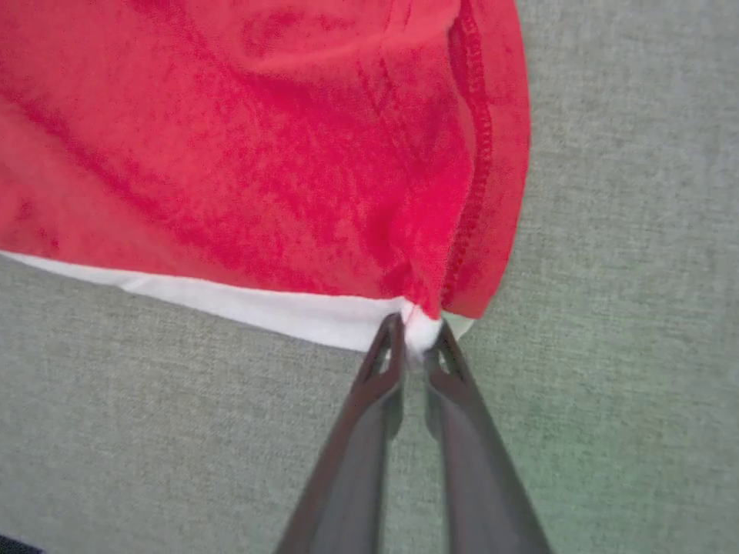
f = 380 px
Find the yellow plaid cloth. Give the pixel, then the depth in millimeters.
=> I'd need a view that shows the yellow plaid cloth, and this one doesn't.
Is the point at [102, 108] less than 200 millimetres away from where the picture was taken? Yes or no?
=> Yes.
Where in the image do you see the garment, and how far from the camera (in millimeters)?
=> [231, 155], 113 millimetres
